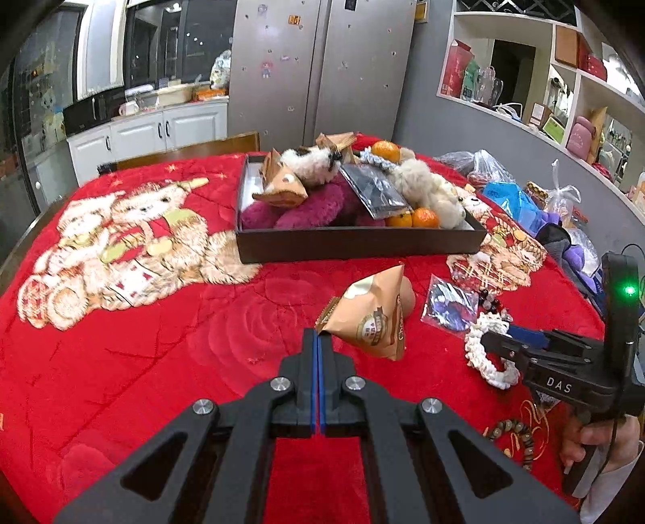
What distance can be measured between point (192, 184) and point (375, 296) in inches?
14.00

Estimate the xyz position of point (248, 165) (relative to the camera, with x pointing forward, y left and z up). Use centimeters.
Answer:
(35.7, 10.6, 16.4)

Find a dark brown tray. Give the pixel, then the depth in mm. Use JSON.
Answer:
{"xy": [354, 242], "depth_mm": 239}

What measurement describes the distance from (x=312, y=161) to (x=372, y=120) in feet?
3.969

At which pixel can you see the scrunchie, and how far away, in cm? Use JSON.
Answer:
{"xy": [483, 363], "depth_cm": 16.2}

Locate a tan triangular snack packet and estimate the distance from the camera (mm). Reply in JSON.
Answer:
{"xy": [371, 319], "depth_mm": 116}

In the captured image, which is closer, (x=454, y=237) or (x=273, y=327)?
(x=273, y=327)

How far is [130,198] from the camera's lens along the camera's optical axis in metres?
0.305

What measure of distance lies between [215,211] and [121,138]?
165.9 centimetres

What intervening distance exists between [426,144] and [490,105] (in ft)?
1.409

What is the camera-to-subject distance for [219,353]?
0.163 meters

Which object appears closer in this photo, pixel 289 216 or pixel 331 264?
pixel 289 216

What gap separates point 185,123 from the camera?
122.8 cm

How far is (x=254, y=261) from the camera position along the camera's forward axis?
233 millimetres

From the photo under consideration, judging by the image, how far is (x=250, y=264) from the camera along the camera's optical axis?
0.234m

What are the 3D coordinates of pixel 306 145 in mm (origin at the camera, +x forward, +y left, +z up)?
(1194, 54, 655)

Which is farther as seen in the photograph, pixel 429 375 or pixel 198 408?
pixel 429 375

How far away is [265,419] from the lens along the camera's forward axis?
0.201ft

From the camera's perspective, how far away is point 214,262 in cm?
23.1

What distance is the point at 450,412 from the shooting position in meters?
0.060
